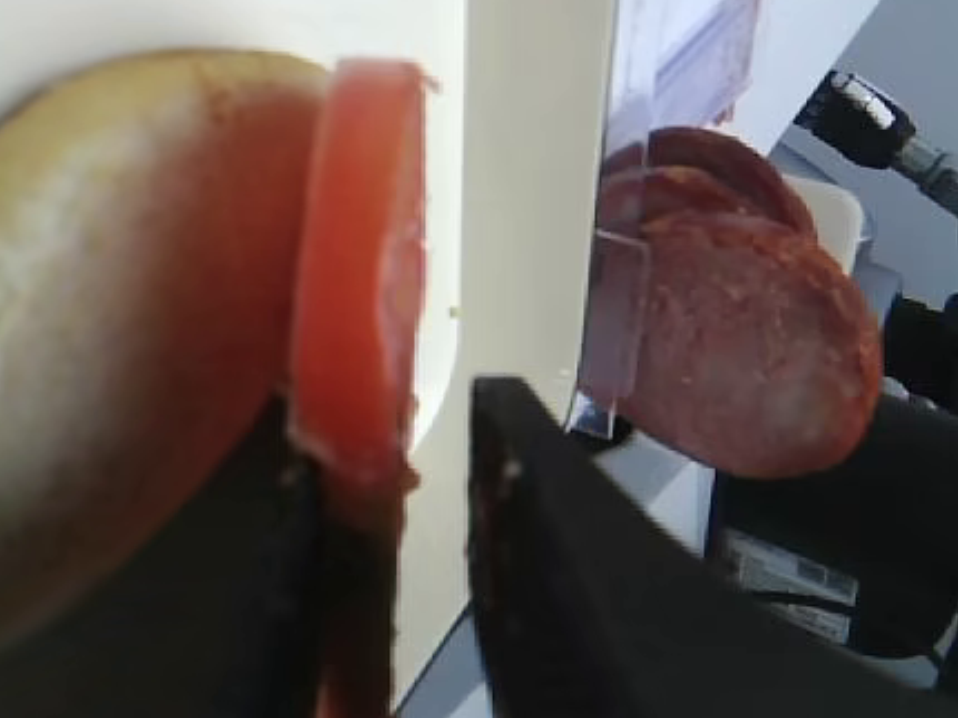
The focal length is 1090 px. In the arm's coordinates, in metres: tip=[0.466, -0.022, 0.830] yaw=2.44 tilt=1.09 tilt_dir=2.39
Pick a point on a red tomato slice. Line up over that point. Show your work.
Red tomato slice: pixel (359, 259)
Going straight down, the gripper lands at: (234, 399)
Offset right in the image ≈ -0.014 m (measured parallel to the ground, though from here the point appears right of the landing spot)
Offset up in the image ≈ 0.030 m
Image right, in the arm's axes = (cos(yaw), sin(yaw)) = (cos(2.44), sin(2.44)) = (-0.764, 0.645)
Image up, in the arm's axes = (-sin(yaw), cos(yaw)) = (-0.645, -0.764)
Move = offset right × image right + offset up × image up = -0.014 × (-0.764, 0.645) + 0.030 × (-0.645, -0.764) = (-0.009, -0.032) m
Goal = tip + move = (0.466, -0.022) + (-0.009, -0.032) = (0.457, -0.054) m
Distance to move = √((-0.009)² + (-0.032)²) = 0.033 m
Lined up before the move (within 0.02 m)? 0.033 ≥ 0.02, so no
